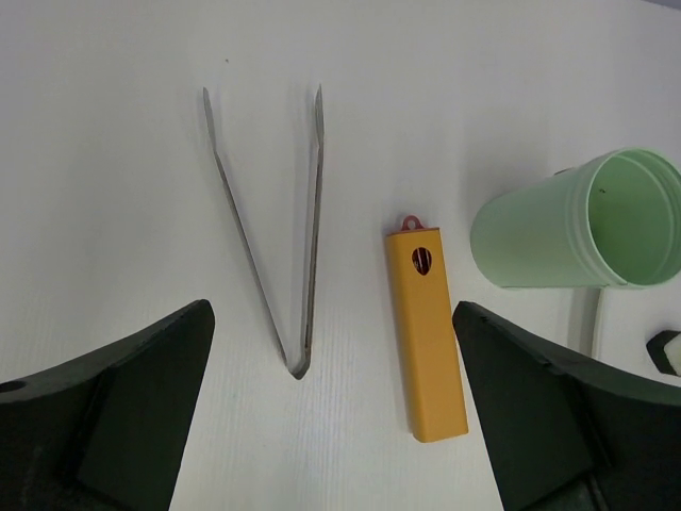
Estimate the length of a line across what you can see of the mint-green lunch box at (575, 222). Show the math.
Physical span: about 9.7 cm
Edges: (575, 167), (575, 287)
Span in pixels = 287 - 167 = 120 px
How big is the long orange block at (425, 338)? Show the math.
Physical span: about 21.5 cm
Edges: (408, 216), (440, 439)
Span in pixels = sqrt((440 - 408)^2 + (439 - 216)^2) = 225 px
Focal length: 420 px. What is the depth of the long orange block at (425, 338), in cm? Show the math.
Depth = focal length * physical span / span in pixels = 420 * 21.5 / 225 = 40.1 cm
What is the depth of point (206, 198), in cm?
38.5
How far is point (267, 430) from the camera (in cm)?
37.7
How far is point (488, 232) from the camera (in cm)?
41.2
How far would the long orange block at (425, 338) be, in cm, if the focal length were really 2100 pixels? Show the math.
Depth = focal length * physical span / span in pixels = 2100 * 21.5 / 225 = 200.7 cm
